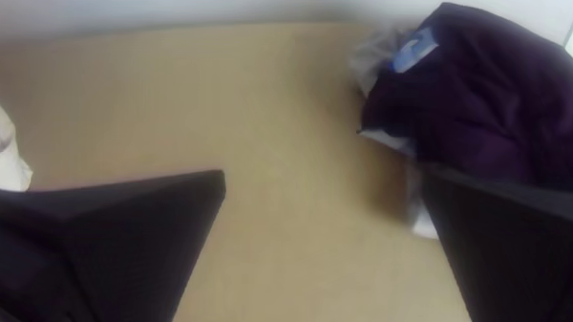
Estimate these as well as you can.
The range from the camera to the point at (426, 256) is 25.9 cm.
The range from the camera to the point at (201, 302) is 25.7 cm.
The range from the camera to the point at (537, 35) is 23.1 cm.
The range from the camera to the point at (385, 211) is 28.8 cm.
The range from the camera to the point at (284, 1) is 55.7 cm.
